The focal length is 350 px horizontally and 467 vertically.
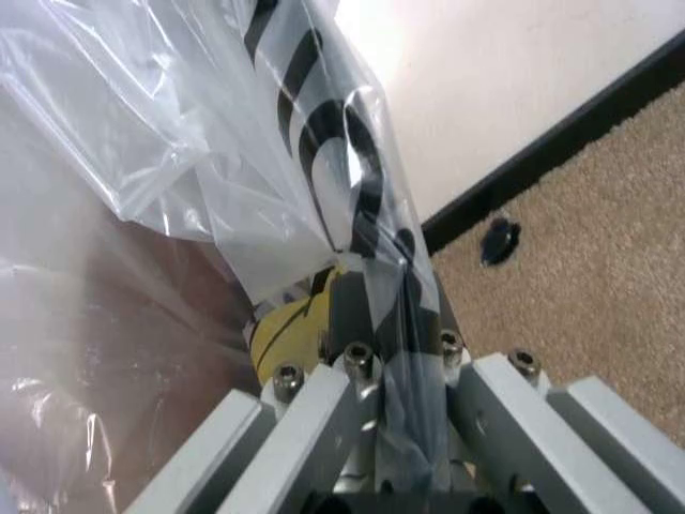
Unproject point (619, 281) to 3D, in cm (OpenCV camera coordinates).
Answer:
(29.3, 1.7, 36.0)

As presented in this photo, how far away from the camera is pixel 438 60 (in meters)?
0.369

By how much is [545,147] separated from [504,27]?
0.459ft

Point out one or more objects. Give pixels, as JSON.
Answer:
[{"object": "yellow smiley", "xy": [285, 322]}]

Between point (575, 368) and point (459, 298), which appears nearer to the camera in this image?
point (575, 368)

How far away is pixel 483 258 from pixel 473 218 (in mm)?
46

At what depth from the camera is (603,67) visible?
393 millimetres

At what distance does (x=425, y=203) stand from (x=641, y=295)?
0.241 metres

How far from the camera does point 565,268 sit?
39.8 cm

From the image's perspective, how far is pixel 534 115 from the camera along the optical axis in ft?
1.368

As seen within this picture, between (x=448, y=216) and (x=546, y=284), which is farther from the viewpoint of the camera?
(x=448, y=216)

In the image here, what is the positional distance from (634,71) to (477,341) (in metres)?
0.294

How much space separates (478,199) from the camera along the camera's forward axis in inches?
18.47

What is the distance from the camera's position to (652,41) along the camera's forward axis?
38.2 centimetres

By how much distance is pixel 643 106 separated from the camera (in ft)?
1.353

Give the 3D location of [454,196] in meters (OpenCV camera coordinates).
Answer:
(0.155, -0.064, 0.470)

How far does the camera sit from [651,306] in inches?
13.14
